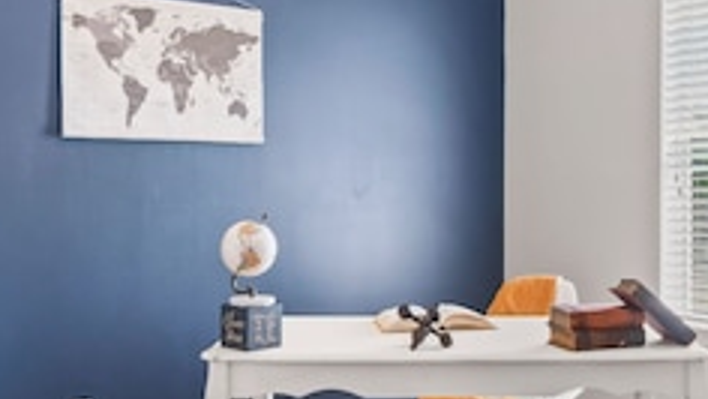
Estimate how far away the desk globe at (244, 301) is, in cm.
216.8
